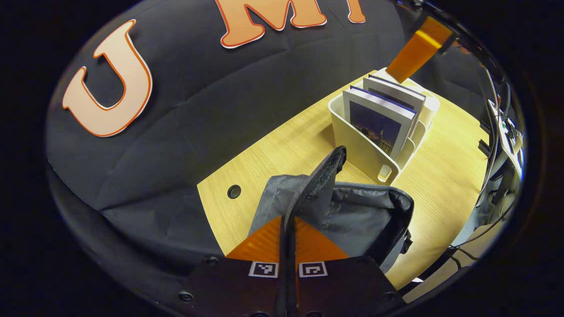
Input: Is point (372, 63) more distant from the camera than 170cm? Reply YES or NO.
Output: NO.
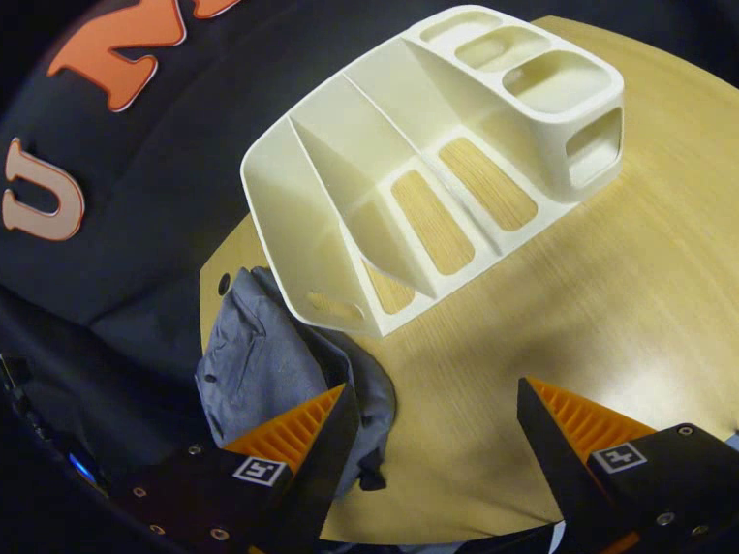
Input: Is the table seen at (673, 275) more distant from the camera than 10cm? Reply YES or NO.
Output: YES.
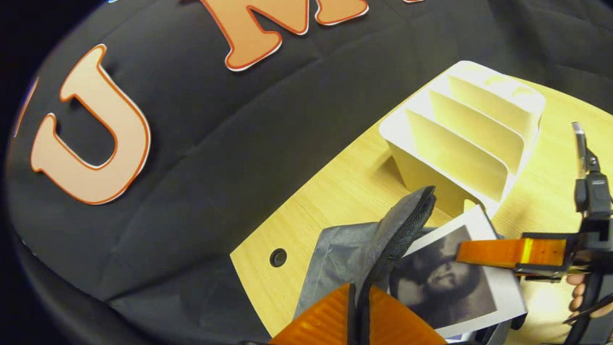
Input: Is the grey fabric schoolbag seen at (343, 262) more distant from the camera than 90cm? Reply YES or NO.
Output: NO.
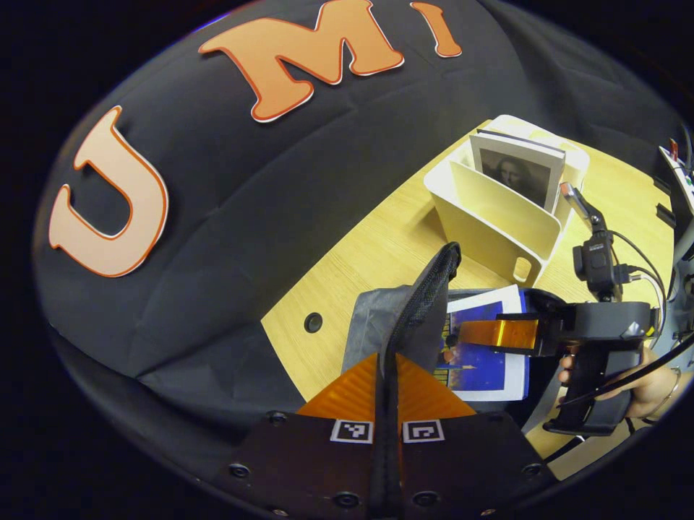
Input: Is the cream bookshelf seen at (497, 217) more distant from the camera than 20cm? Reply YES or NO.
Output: YES.
